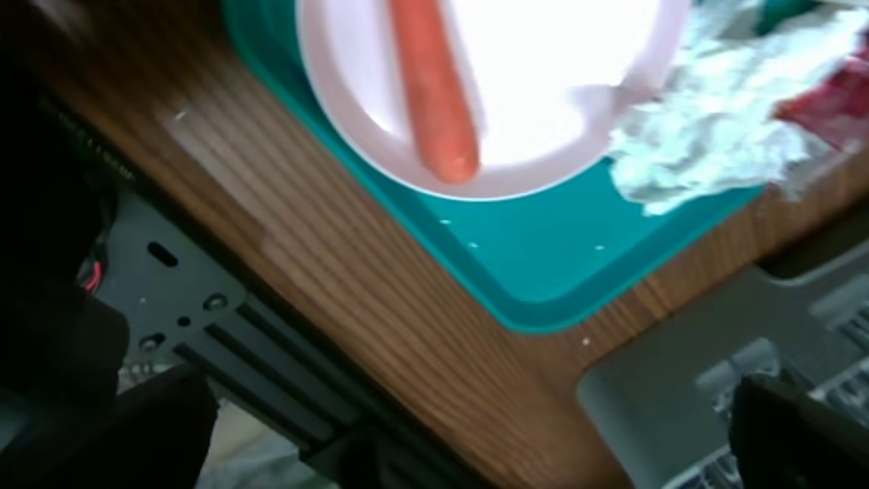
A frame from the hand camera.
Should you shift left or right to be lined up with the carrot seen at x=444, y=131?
Left.
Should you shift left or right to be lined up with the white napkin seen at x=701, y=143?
Right.
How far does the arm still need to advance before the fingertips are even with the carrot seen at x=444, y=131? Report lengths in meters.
Approx. 0.165 meters.
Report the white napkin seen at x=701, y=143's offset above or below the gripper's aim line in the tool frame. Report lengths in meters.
Down: 0.029 meters.
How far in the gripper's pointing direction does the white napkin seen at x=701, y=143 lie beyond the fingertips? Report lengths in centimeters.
Approx. 20.6 centimeters.
